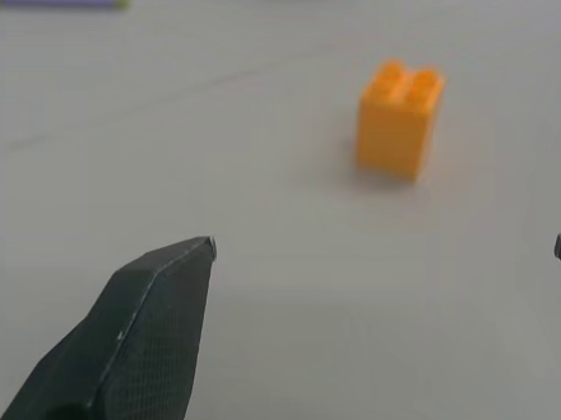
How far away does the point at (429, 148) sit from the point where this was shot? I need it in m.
0.22 m
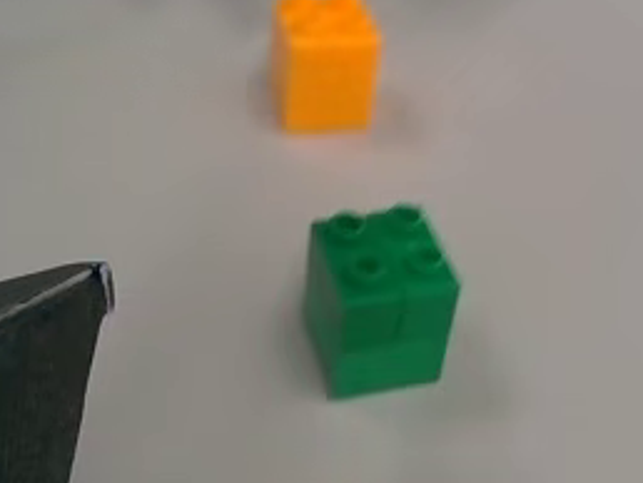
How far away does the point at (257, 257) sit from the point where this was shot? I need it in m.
0.29 m
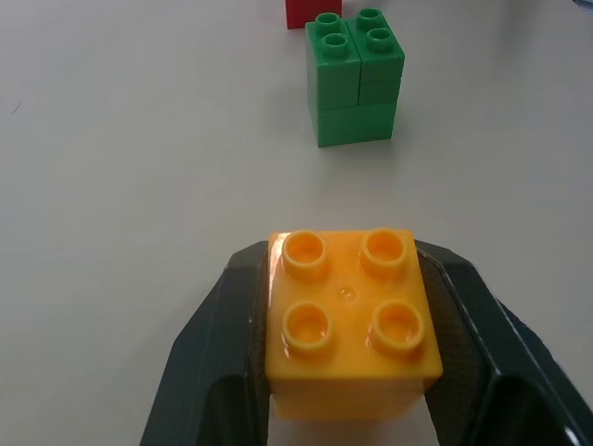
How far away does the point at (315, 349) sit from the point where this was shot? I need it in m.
0.07 m
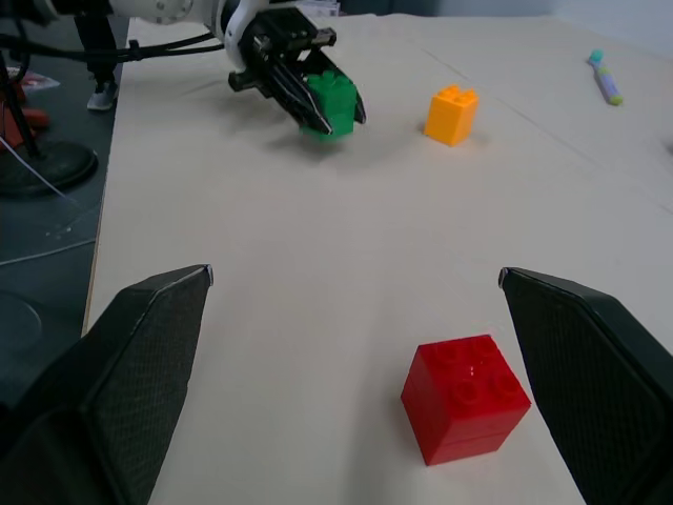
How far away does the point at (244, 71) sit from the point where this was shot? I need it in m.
0.33 m
